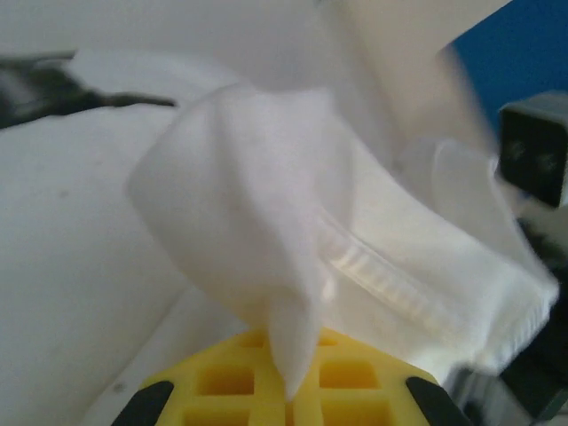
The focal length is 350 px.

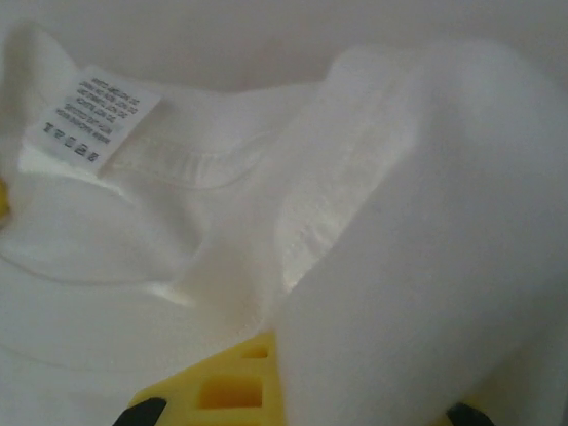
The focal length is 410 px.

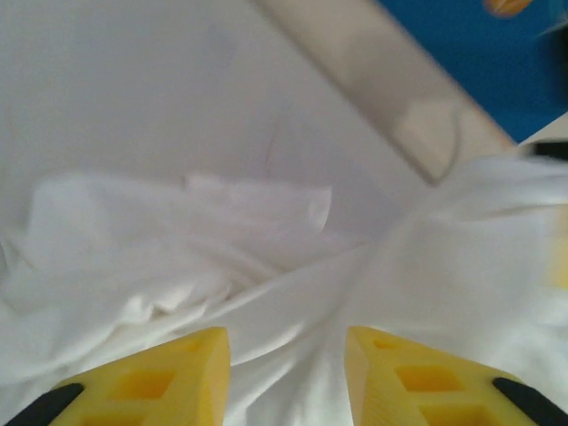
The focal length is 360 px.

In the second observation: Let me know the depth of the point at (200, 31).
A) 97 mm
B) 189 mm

B

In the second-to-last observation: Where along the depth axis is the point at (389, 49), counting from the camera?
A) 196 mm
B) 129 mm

B

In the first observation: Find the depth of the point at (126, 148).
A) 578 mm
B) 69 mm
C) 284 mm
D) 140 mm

C

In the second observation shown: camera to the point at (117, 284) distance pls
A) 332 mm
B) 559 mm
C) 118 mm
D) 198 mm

C

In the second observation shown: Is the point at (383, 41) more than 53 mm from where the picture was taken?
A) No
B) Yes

B

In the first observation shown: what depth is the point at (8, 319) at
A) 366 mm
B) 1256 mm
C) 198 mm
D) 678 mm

C

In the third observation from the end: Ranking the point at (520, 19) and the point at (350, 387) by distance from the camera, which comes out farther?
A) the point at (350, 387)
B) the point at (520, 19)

B

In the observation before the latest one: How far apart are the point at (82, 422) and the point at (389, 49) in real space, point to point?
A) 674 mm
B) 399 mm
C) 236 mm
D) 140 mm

D

